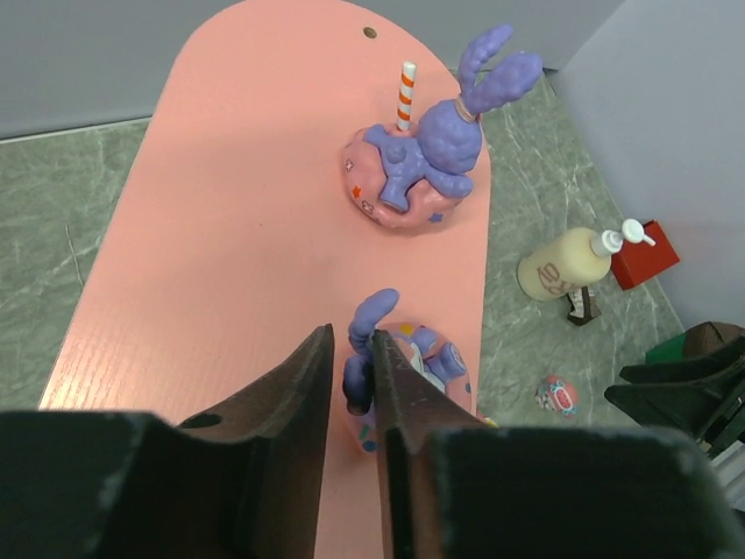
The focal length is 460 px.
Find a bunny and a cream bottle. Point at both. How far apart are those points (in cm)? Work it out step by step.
Bunny: pixel (444, 150), depth ~ 20.0 cm
Cream bottle: pixel (575, 261), depth ~ 58.7 cm
Gap across the image ~ 23.5 cm
Depth gap = 58.7 - 20.0 = 38.7 cm
Distance = sqrt(gap across the image**2 + depth gap**2) = sqrt(23.5**2 + 38.7**2) = 45.3 cm
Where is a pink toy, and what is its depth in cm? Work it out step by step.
Location: (554, 395)
Opposite edges: (539, 387), (577, 405)
Size in pixels = sqrt((577 - 539)**2 + (405 - 387)**2) = 42 px
Physical size ~ 5.5 cm
Depth = focal length * physical size / size in pixels = 460 * 5.5 / 42 = 60.2 cm
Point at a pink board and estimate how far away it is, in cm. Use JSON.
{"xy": [239, 247], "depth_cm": 20.3}
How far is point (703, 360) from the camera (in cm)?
46.3
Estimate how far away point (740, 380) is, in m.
0.37
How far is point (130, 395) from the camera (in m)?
0.17
